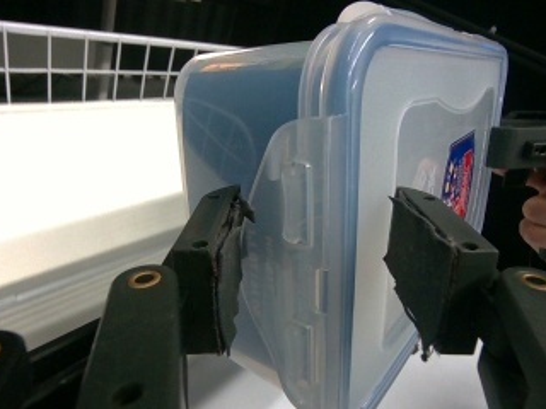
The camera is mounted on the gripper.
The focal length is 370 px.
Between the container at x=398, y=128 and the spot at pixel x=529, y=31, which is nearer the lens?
container at x=398, y=128
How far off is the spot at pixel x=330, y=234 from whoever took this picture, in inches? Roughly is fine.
4
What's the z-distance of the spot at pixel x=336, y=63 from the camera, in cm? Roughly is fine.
9
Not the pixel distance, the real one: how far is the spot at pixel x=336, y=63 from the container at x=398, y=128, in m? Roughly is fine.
0.05
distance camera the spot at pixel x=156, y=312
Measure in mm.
63
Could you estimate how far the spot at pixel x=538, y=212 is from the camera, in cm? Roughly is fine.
27
